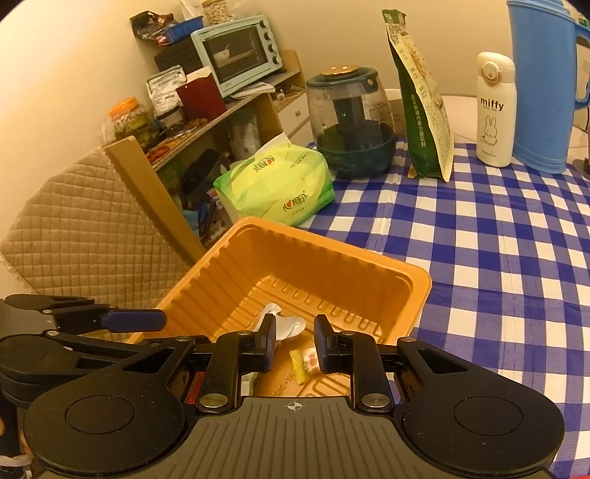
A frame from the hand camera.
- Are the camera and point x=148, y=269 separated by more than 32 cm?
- Yes
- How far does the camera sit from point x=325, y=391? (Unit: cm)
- Maybe 21.6 cm.
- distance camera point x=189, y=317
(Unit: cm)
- I'd estimate 26.9 cm.
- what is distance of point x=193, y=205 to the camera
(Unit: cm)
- Point x=193, y=205 sits about 93.3 cm away.
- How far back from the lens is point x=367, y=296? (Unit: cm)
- Roughly 23.6 cm.
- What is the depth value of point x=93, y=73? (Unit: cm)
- I'd say 63.9 cm.
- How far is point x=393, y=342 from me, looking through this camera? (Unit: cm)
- It's roughly 16.6 cm from the lens.
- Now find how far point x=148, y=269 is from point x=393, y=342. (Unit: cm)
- Estimated: 79.9 cm.
